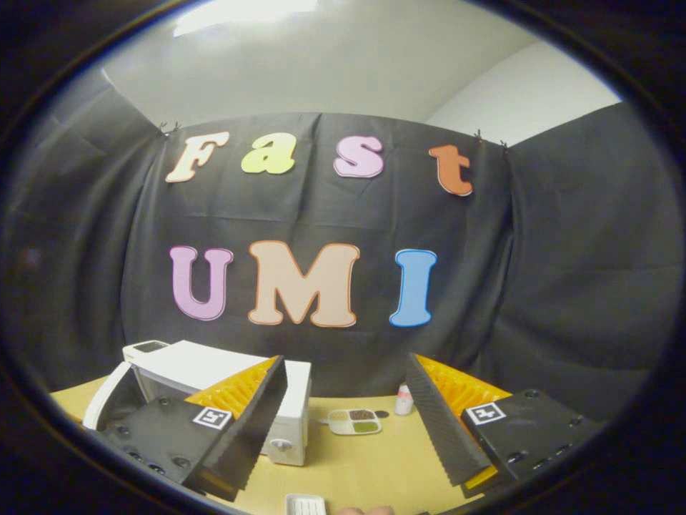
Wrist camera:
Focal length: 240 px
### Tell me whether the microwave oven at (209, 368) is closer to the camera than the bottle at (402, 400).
yes

